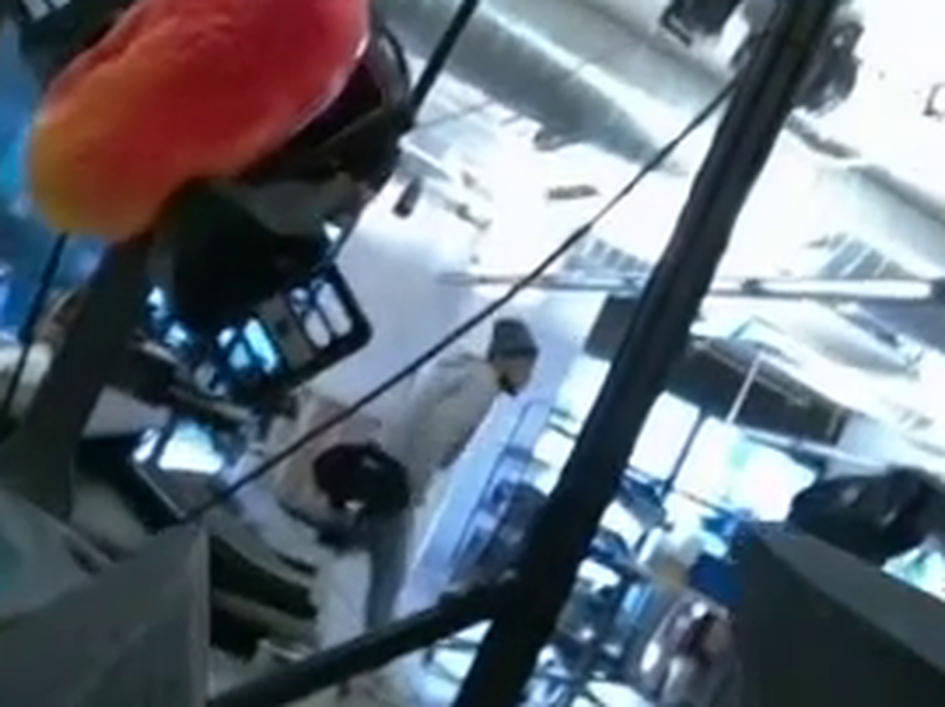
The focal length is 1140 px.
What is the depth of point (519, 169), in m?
5.36
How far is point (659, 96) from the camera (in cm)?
510.9
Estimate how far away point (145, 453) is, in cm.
149.5
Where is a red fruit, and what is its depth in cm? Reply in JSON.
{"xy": [225, 57], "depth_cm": 29.2}
